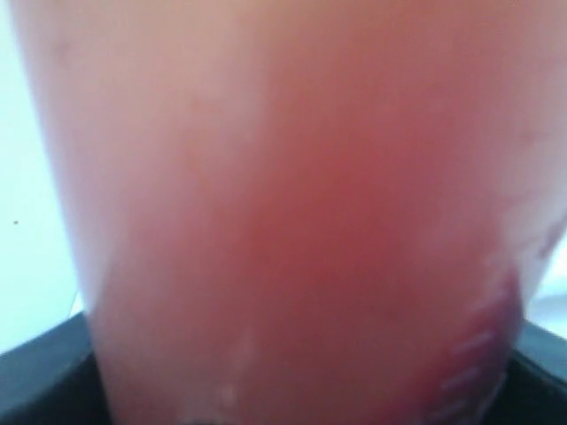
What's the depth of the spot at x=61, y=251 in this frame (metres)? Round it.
Roughly 0.33 m from the viewpoint.

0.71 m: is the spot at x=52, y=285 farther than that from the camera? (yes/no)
no

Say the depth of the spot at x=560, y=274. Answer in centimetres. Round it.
I'd say 16 cm.

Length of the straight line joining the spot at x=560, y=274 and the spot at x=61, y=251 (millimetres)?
approx 316 mm

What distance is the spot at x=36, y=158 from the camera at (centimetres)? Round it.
Approximately 29 cm.

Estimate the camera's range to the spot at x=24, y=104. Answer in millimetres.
About 274 mm from the camera.

